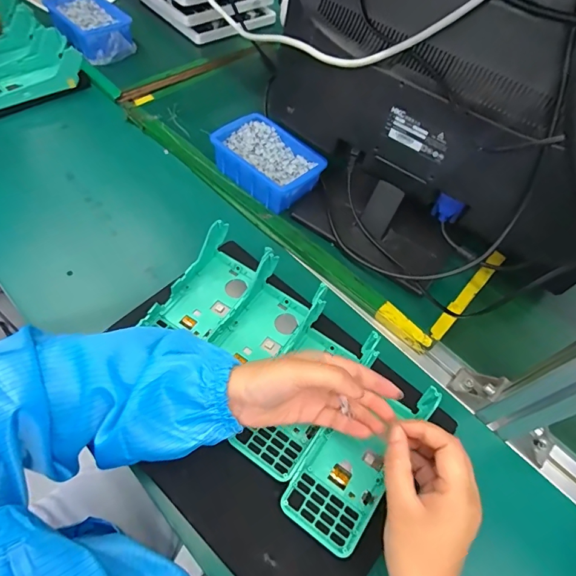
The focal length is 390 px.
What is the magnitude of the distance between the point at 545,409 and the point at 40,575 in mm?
410

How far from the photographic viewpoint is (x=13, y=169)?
635mm

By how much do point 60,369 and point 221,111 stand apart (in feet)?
1.705

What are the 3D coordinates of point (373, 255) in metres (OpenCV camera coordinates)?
(0.112, -0.042, 0.512)

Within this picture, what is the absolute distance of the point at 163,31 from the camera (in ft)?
2.673

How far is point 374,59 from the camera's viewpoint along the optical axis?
418 millimetres

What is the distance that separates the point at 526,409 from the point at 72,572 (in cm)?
39.4

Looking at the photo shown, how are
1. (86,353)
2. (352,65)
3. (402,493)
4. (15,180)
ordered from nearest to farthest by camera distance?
(402,493), (86,353), (352,65), (15,180)

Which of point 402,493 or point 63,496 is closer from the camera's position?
point 402,493

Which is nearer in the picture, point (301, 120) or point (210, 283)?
point (210, 283)

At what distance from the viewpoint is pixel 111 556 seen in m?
0.365

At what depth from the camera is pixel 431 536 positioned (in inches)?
11.00

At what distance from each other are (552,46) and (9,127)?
2.404 feet

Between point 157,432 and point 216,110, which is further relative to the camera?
point 216,110

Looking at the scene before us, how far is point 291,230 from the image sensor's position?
0.539 meters

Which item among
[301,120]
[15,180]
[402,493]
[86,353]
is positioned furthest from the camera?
[15,180]

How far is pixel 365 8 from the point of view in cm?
42.4

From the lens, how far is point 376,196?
0.510m

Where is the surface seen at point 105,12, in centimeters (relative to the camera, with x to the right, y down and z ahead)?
(-34.2, -51.6, 73.6)

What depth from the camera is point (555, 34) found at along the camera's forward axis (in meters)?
0.343

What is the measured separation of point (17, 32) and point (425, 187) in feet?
2.472

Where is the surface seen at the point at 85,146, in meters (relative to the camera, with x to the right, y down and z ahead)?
(-0.340, -0.238, 0.660)

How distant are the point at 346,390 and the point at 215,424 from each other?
0.115 m
